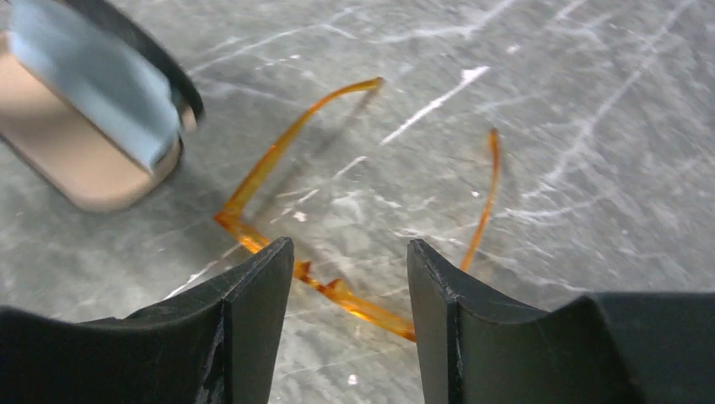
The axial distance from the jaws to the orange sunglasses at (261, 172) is 10.5 cm.
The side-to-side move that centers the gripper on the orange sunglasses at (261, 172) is 6.9 cm to the left.
